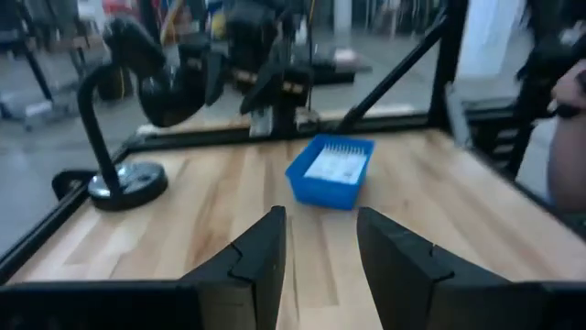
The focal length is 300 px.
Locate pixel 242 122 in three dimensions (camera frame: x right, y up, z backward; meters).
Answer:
(-0.137, 0.116, -0.760)

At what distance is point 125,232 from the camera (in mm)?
435

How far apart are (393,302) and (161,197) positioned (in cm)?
50.4

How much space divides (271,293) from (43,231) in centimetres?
50.6

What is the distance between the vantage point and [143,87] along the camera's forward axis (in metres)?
0.434

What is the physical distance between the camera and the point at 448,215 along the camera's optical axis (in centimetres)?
42.5

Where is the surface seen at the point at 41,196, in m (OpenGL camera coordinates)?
(-1.834, -0.209, -2.118)

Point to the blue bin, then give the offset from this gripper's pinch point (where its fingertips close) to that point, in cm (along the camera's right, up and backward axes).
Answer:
[331,170], offset (4.9, 1.5, -37.5)

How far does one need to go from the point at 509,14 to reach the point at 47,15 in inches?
209.53

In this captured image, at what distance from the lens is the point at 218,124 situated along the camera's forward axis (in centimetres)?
75.7

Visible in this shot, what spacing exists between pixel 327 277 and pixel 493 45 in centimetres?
415.1

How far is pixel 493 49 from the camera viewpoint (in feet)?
11.387

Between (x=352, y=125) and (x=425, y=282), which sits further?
(x=352, y=125)

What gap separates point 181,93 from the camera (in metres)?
0.446

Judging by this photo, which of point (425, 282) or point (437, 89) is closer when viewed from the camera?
point (425, 282)

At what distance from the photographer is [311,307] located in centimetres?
31.2

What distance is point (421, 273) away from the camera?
0.063 m

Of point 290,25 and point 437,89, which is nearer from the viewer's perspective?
point 290,25
